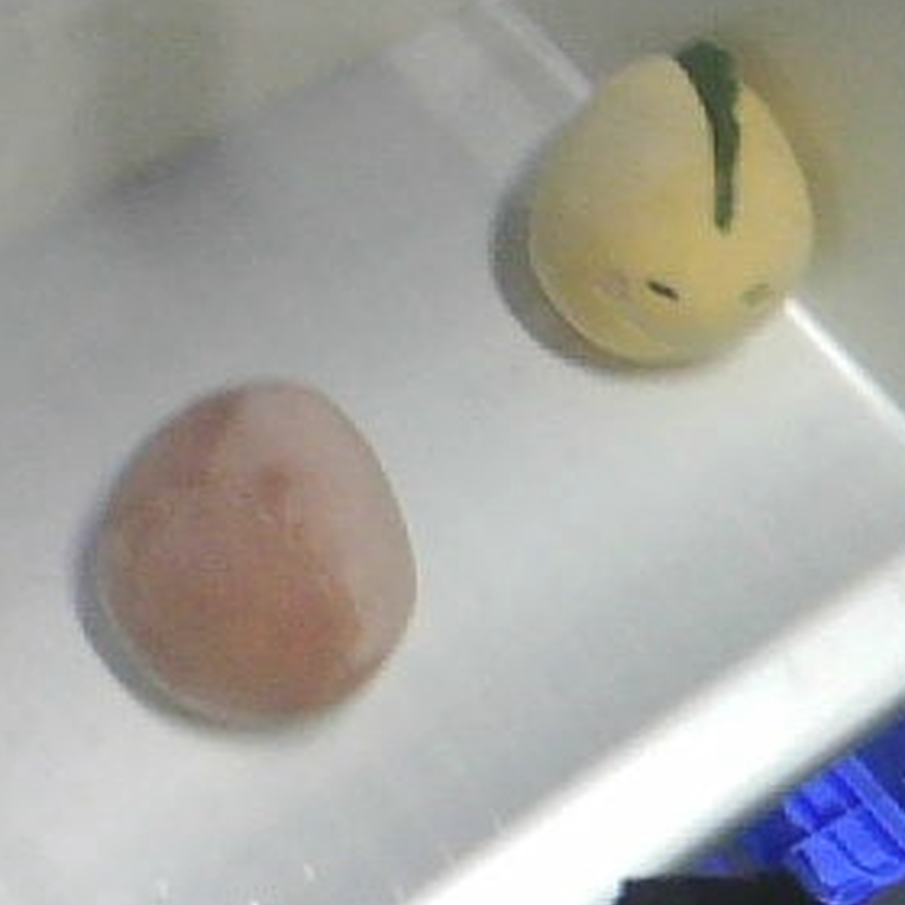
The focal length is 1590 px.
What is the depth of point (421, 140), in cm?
52.5
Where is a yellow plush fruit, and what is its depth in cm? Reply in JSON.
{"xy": [673, 214], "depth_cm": 44.9}
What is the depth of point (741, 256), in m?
0.453
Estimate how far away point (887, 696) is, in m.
0.243
